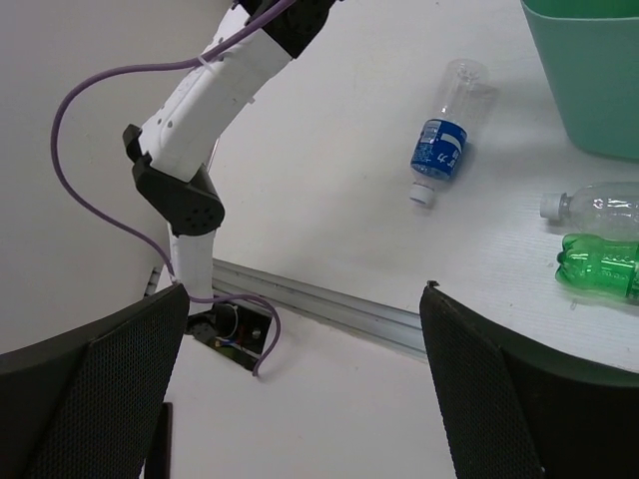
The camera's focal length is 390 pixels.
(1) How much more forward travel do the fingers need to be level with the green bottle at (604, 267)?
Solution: About 6.1 inches
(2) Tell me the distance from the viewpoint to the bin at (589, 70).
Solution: About 12.9 inches
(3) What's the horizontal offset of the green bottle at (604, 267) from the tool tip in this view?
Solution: Right: 11.8 inches
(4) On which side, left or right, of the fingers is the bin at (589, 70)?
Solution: Right
